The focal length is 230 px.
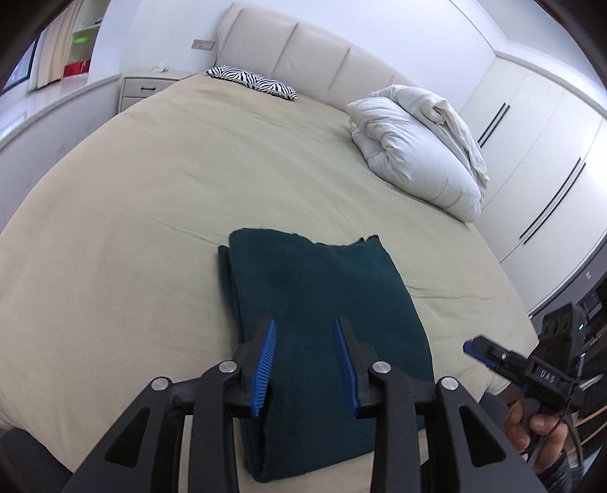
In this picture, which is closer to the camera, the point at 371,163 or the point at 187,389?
the point at 187,389

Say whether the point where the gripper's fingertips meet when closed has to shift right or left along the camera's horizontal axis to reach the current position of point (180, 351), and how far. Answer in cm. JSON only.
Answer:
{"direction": "left", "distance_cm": 9.8}

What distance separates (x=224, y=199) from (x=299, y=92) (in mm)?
1580

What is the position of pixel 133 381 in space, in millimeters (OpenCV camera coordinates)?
(-128, 90, 122)

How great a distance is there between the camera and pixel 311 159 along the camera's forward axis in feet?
1.764

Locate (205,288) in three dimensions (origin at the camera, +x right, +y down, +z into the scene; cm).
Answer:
(-9.2, 2.5, 20.5)

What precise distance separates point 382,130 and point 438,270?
0.521 m

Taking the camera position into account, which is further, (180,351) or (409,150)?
(409,150)

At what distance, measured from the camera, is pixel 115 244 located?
18.1 cm

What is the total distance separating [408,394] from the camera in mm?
61

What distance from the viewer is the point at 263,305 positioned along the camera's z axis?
0.685 ft

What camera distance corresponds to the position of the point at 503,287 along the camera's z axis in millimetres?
699

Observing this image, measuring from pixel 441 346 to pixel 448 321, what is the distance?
70 millimetres

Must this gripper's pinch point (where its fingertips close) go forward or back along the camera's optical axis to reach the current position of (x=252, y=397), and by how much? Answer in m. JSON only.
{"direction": "back", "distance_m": 0.064}

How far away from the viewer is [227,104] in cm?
62.9

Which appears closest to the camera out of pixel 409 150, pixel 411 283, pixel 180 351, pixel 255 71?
pixel 180 351

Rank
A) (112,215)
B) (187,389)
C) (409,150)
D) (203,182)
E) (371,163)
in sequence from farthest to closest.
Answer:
(371,163)
(409,150)
(203,182)
(112,215)
(187,389)

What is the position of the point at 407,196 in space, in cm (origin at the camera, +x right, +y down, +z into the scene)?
(34.6, -21.6, 69.7)

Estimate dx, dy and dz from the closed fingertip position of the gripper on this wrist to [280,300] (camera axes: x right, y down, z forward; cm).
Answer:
(-2.2, 0.2, 8.9)

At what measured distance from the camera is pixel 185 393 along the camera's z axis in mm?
65

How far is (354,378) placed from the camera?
2.91 inches

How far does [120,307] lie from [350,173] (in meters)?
0.595

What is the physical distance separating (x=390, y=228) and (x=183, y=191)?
398 mm

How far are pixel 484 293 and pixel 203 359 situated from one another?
71.2 centimetres

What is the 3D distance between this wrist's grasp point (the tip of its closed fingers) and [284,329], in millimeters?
76

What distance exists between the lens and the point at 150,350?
145 mm
